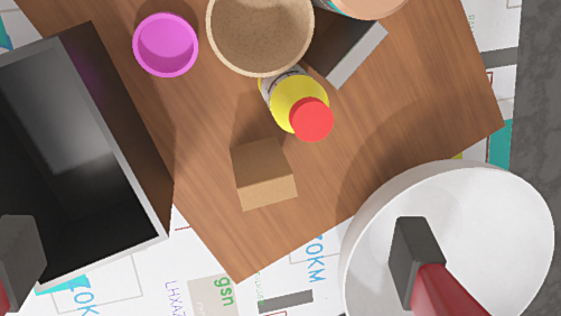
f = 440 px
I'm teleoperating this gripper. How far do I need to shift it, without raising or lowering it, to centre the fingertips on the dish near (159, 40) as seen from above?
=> 3.0 cm
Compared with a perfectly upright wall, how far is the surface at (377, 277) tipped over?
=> 59 degrees
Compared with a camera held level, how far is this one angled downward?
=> 64 degrees
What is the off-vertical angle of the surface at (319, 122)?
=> 90 degrees
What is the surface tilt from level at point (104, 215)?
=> 90 degrees
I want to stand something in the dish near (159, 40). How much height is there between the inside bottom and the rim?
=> 1.6 cm
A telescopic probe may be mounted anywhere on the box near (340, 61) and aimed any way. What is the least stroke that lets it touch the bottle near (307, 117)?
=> 0.6 cm
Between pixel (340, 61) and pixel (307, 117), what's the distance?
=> 6.1 cm
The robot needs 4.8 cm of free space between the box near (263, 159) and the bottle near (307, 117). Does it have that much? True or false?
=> false
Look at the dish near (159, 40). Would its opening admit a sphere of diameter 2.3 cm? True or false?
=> true
